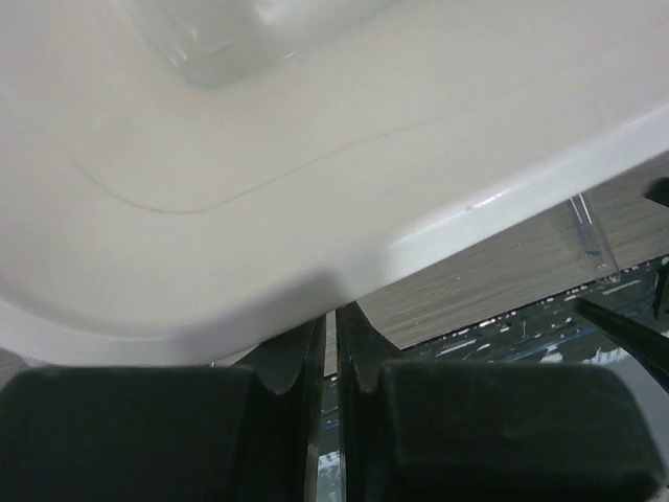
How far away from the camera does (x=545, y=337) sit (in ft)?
1.31

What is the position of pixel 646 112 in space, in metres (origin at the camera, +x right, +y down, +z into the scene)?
(0.073, -0.033, 0.095)

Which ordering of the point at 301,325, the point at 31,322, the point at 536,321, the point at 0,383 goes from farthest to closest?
the point at 536,321 → the point at 0,383 → the point at 301,325 → the point at 31,322

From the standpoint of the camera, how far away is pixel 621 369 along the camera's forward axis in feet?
1.50

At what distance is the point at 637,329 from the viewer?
13.7cm

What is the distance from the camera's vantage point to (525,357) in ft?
1.33

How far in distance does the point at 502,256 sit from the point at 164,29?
0.932 feet

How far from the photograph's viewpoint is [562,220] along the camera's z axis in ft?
1.08

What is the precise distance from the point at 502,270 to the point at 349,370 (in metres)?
0.29

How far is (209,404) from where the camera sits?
1.31 inches

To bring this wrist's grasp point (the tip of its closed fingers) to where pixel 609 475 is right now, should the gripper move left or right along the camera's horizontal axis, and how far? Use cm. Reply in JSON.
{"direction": "right", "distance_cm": 2.3}

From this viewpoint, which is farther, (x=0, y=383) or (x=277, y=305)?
(x=0, y=383)

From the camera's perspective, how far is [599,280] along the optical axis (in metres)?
0.38

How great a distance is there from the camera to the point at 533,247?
338 millimetres

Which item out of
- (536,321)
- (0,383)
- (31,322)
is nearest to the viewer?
(31,322)

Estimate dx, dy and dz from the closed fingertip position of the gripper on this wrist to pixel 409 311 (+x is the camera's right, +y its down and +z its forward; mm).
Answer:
(65, 32, 196)

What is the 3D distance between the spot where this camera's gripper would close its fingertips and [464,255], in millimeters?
207

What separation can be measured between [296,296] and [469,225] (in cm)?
4.3

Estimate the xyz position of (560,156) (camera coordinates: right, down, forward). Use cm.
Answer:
(5.3, -2.3, 9.5)

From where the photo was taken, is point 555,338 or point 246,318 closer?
point 246,318

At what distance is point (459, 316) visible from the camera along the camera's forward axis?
361mm

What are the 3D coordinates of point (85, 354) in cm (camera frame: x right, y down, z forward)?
(-5.3, 2.2, 8.6)

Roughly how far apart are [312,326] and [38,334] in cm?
6.0

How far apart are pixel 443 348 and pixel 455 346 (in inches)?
0.45

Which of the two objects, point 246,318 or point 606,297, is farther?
point 606,297

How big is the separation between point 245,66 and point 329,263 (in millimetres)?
173

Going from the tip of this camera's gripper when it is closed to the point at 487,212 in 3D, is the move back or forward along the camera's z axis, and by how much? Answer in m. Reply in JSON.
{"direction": "back", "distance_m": 0.055}
